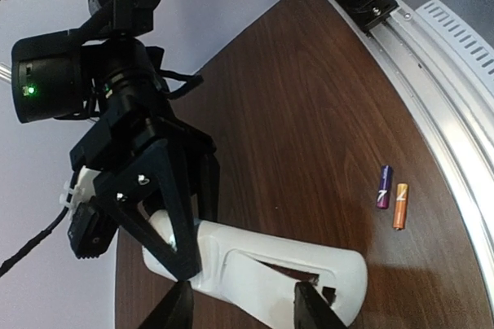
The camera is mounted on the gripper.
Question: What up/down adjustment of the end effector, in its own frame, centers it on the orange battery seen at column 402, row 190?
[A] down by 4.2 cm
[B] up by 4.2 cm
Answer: [A] down by 4.2 cm

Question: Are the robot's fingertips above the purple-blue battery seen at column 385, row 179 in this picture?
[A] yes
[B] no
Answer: [B] no

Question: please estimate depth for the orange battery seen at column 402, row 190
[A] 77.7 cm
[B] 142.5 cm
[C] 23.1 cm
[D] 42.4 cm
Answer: [C] 23.1 cm

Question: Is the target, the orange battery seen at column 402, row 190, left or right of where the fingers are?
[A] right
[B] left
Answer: [A] right

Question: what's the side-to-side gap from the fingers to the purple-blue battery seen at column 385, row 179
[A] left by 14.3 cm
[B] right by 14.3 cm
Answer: [B] right by 14.3 cm

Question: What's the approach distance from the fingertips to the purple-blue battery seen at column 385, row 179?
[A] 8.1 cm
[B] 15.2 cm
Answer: [B] 15.2 cm

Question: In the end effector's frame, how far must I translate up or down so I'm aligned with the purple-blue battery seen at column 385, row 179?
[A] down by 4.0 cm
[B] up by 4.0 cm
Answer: [A] down by 4.0 cm

